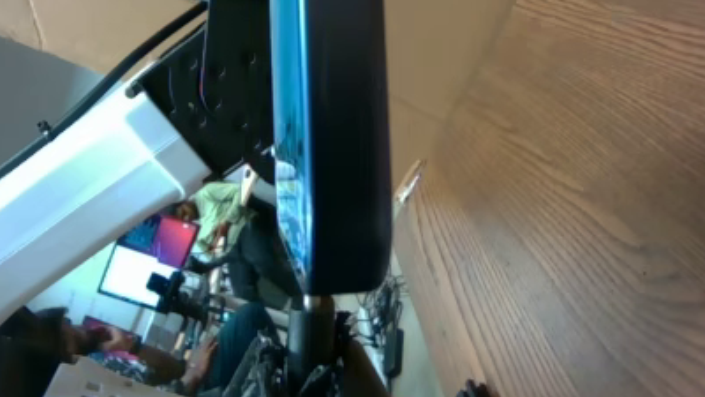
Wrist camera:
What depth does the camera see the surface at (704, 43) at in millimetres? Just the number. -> 461
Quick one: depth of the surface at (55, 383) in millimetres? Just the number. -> 323
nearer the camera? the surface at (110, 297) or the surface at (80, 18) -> surface at (80, 18)
